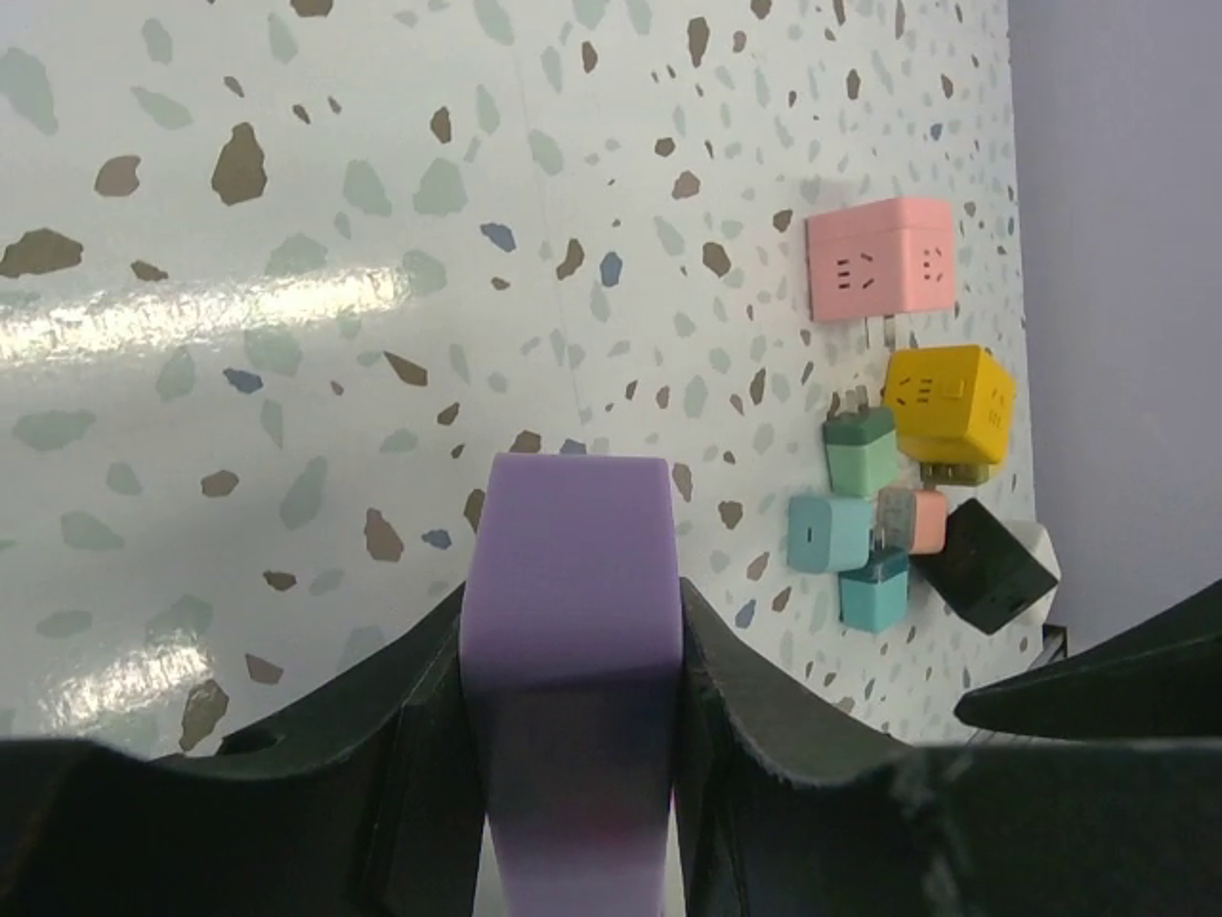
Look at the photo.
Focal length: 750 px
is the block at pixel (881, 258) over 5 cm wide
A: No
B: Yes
B
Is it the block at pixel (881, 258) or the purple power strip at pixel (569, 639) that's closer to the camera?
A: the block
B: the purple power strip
B
